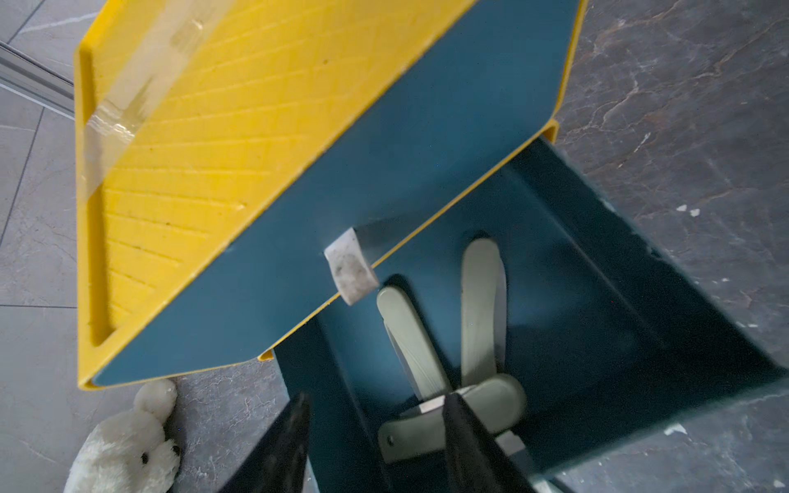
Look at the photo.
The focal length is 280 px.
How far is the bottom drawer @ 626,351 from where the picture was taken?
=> About 14.5 cm.
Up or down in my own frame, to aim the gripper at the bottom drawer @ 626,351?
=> Down.
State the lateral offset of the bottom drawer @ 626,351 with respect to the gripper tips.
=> 12.9 cm to the right.
